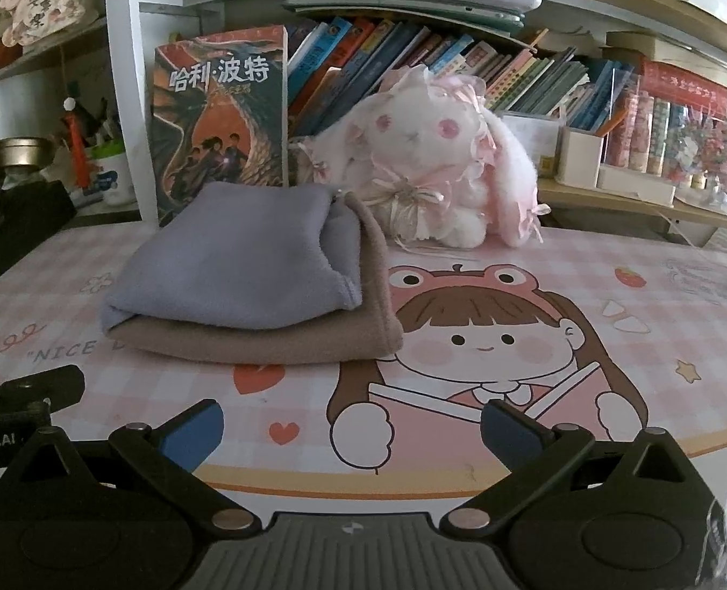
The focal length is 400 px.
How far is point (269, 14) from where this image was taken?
0.551 metres

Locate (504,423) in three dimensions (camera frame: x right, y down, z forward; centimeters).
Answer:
(4.0, 3.6, 10.5)

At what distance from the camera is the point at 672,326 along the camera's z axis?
281 millimetres

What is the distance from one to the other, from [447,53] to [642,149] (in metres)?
0.298

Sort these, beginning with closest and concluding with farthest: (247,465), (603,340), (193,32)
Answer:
(247,465) < (603,340) < (193,32)

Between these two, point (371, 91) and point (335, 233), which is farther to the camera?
point (371, 91)

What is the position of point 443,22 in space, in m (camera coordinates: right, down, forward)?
(0.097, -0.323, 0.389)

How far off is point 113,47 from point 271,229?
349mm

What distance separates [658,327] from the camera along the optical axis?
28.1cm

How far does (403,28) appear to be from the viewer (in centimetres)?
41.8

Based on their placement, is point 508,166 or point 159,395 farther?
point 508,166

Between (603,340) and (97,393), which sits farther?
(603,340)

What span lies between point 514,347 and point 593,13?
55.4 cm

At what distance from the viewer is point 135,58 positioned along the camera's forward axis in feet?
1.191

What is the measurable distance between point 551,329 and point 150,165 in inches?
18.95

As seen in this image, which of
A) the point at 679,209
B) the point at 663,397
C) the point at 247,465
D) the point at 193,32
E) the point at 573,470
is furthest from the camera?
the point at 193,32

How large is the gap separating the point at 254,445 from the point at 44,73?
92.2 cm

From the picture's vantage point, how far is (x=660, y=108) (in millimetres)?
412

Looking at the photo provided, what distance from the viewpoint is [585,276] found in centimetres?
34.9

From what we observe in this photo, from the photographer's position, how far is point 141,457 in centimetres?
6.8

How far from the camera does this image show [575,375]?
0.242 metres

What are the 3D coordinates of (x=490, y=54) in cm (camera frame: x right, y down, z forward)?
(16.7, -31.4, 43.6)

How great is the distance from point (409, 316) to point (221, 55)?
0.352 m
